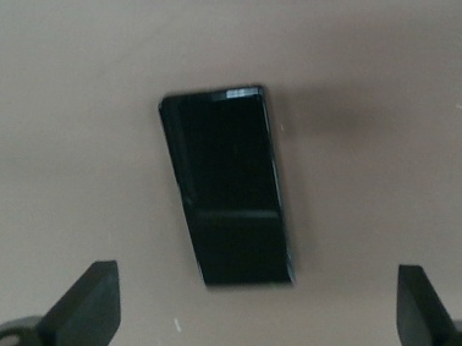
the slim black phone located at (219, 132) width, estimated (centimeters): 7.1
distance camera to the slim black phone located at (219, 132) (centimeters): 31.9
